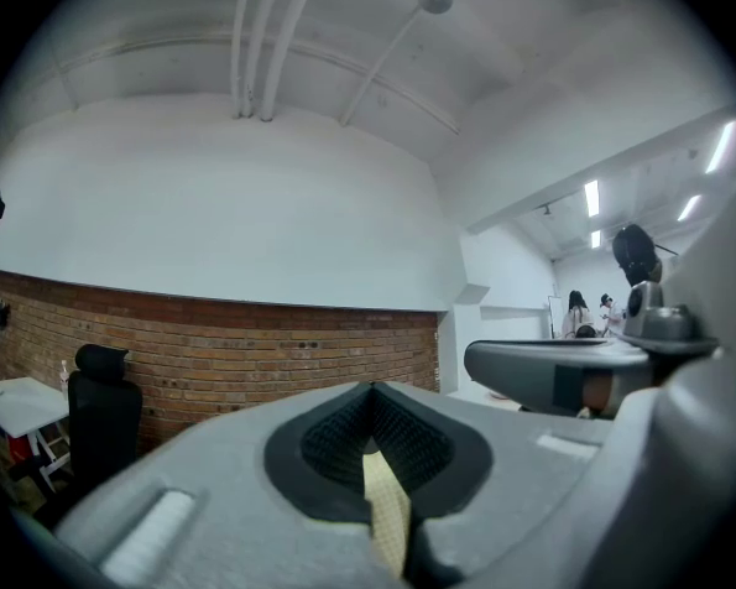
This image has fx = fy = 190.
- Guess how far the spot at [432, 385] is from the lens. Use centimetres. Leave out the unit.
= 147.5
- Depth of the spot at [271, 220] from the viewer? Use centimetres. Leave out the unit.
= 96.3
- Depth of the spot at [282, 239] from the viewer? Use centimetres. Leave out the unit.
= 97.9
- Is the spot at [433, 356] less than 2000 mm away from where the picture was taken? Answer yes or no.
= yes
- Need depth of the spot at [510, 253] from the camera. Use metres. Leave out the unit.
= 2.481
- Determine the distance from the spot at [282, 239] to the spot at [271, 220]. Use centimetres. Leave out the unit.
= 13.3
